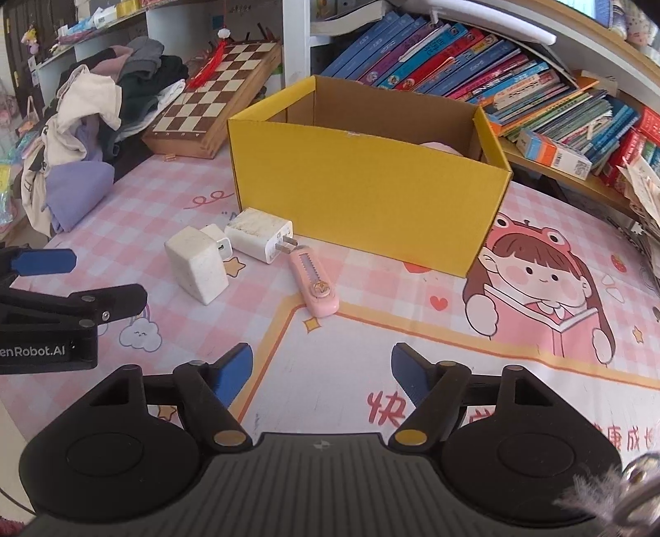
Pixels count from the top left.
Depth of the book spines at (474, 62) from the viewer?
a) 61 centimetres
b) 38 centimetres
b
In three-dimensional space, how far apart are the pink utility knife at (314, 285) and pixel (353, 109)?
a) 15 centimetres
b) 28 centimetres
b
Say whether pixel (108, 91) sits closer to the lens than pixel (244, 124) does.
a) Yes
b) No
b
